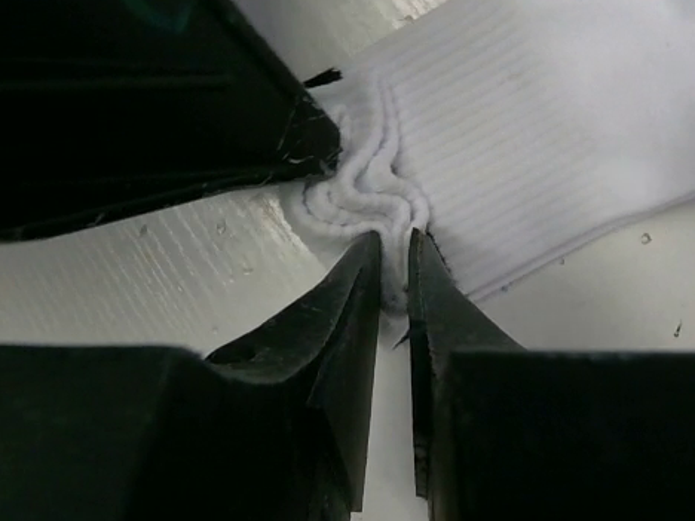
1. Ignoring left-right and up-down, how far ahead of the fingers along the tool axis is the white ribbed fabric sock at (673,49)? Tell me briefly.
I'd say 42 millimeters.
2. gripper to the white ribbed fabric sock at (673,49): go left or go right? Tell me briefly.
Pretty sure it's right.
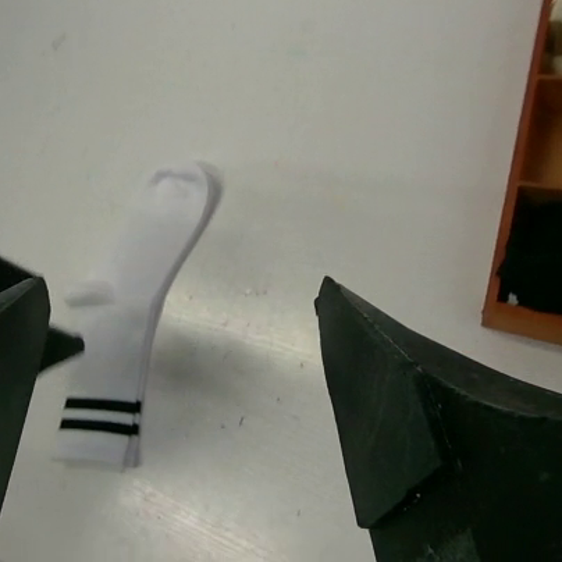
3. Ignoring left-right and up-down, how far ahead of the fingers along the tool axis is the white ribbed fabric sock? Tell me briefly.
I'd say 190 millimeters.
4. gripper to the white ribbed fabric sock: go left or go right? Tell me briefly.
Pretty sure it's left.
